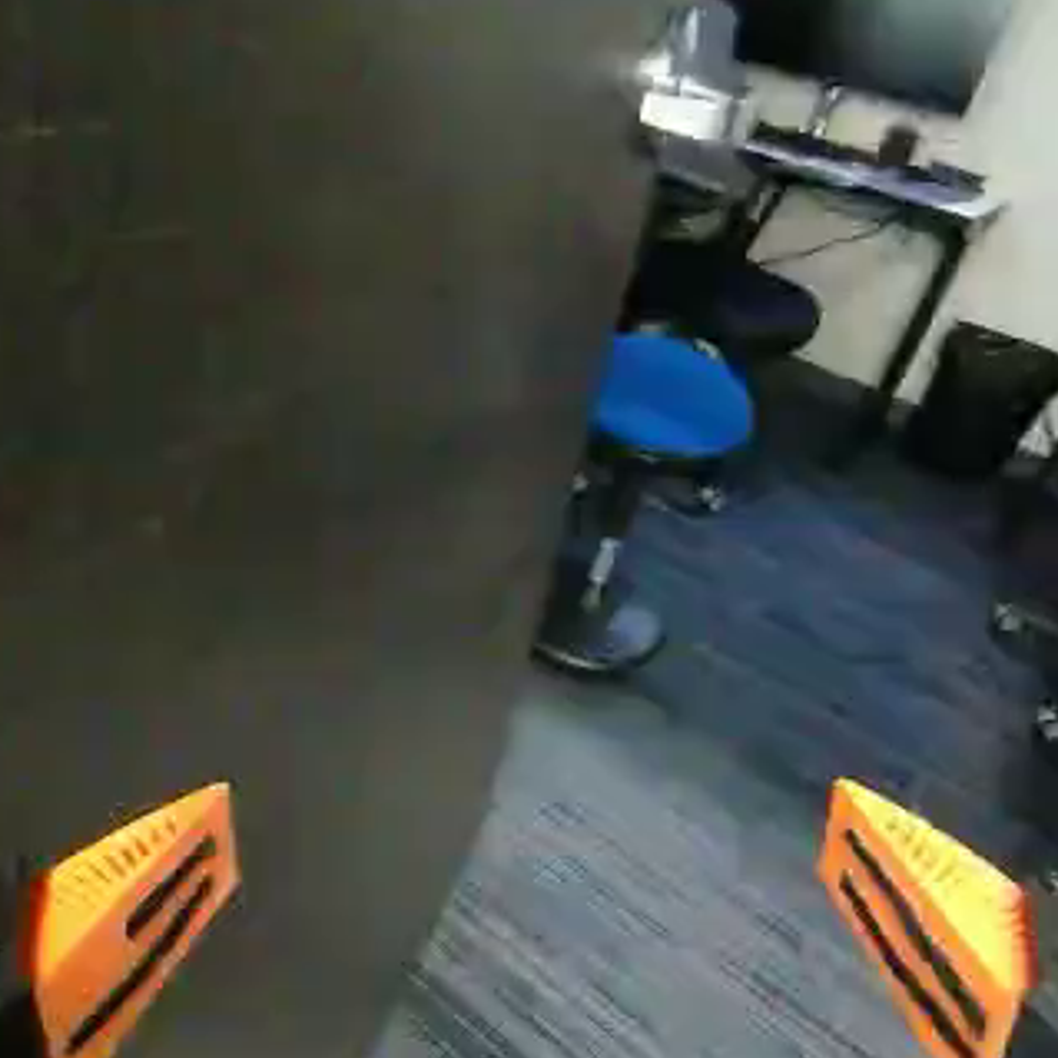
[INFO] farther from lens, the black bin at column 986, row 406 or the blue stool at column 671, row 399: the black bin
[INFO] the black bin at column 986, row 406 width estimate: 0.3 meters
